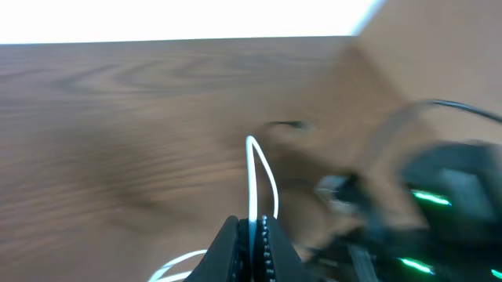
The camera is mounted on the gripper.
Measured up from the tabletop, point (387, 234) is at 195 millimeters.
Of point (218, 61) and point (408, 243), point (218, 61) is lower.
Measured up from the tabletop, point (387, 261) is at 190 millimeters.
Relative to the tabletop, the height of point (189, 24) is 45 millimeters.
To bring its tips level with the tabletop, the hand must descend 295 millimeters.
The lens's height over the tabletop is 386 millimeters.
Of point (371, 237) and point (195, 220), point (195, 220) is lower.
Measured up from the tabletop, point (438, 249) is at 233 millimeters.
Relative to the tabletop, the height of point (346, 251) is 175 millimeters.
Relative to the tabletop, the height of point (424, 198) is 266 millimeters.
